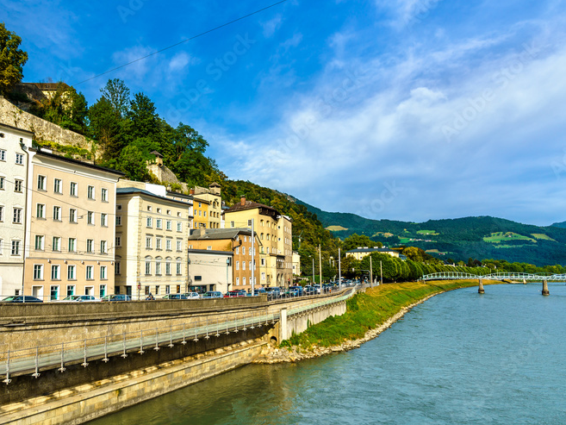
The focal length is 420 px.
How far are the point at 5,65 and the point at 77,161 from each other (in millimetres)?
41523

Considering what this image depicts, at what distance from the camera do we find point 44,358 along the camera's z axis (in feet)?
71.7

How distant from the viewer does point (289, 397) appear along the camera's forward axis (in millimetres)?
30026

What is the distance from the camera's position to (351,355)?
44484mm

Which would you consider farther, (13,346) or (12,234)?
(12,234)

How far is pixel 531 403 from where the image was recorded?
29102 mm

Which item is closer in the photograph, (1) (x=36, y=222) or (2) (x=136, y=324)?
(2) (x=136, y=324)

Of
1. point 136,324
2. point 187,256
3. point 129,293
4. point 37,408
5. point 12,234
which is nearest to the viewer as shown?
point 37,408

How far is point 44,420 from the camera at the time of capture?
19970 mm

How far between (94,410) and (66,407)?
2.01m

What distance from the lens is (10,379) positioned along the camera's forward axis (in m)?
18.8

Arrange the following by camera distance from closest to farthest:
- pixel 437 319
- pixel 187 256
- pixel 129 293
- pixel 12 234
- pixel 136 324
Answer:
pixel 136 324 → pixel 12 234 → pixel 129 293 → pixel 187 256 → pixel 437 319

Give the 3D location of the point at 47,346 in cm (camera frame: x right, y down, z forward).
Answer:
(-1357, 775, 2336)

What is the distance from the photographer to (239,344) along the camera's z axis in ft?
130

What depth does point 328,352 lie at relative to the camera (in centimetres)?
4589

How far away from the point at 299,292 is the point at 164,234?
75.0 feet

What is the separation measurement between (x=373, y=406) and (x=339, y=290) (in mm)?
44572

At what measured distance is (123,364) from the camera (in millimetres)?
25748

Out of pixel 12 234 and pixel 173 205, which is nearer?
pixel 12 234

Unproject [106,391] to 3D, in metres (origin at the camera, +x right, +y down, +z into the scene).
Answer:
(-10.29, 10.41, 23.74)

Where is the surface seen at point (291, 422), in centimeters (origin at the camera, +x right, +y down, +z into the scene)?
(46, 1270, 2539)

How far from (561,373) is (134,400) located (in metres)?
34.1

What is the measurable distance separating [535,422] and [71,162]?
43843 mm
